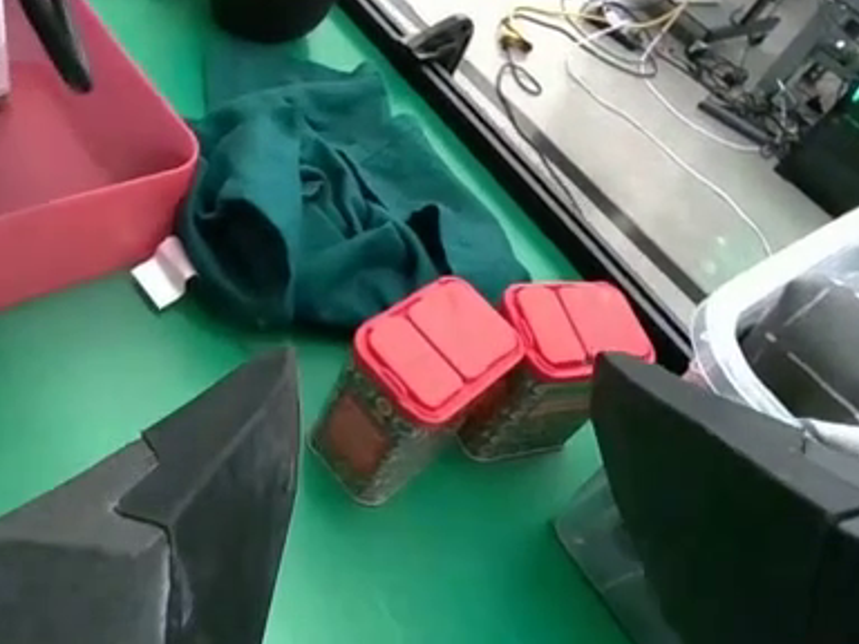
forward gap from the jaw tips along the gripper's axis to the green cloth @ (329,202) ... 0.272 meters
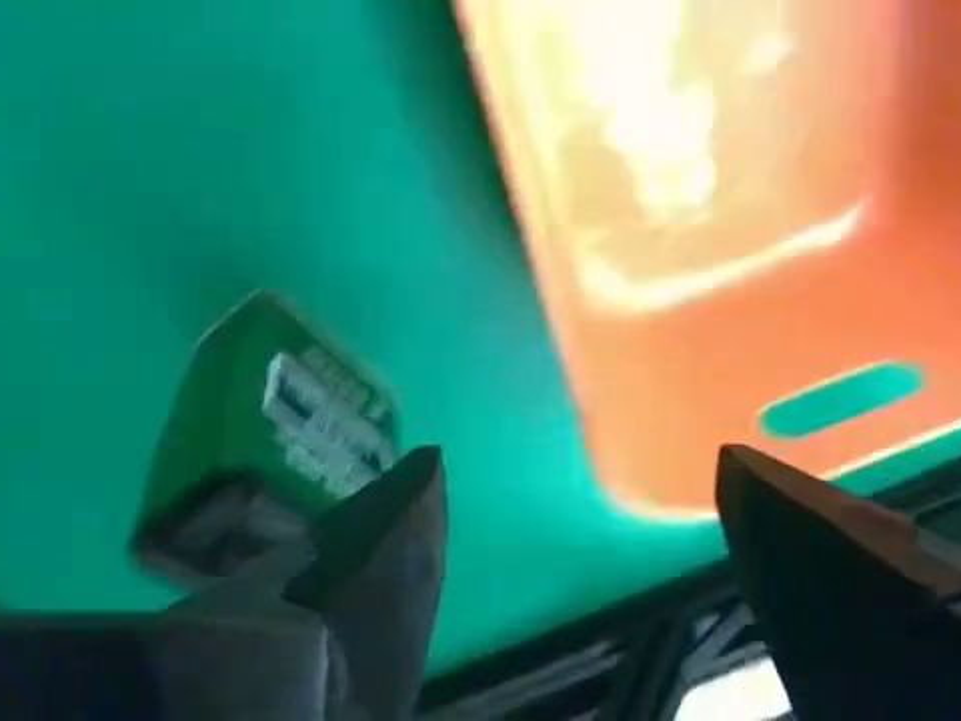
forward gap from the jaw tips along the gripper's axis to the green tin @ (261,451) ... 0.025 meters
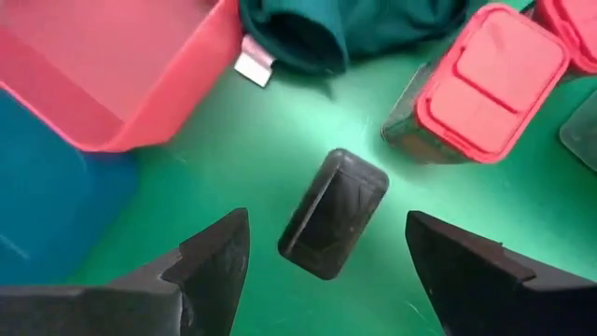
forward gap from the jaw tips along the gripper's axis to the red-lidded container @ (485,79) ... 0.046 meters
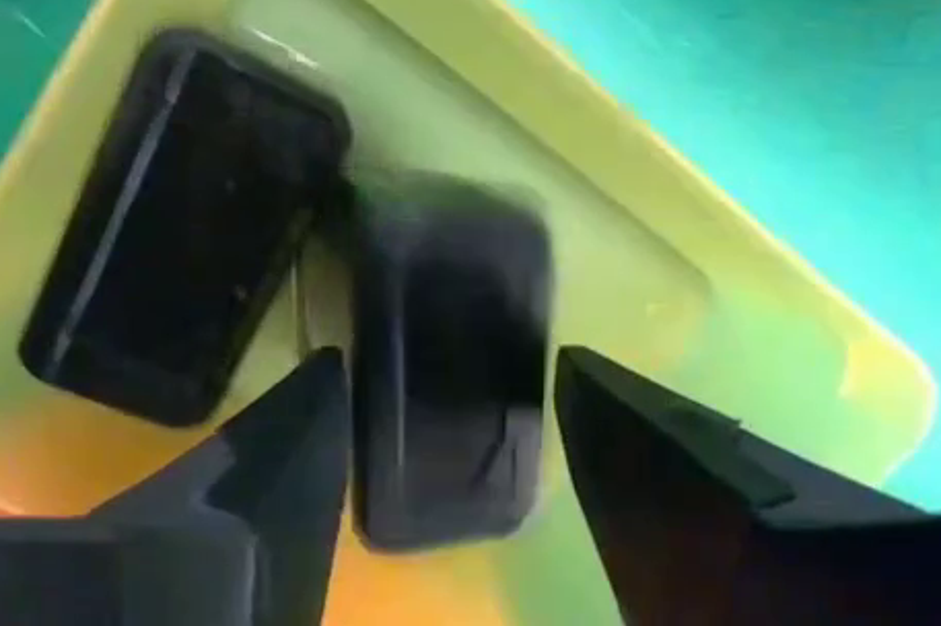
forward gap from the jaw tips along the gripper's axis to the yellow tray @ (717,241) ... 0.100 meters
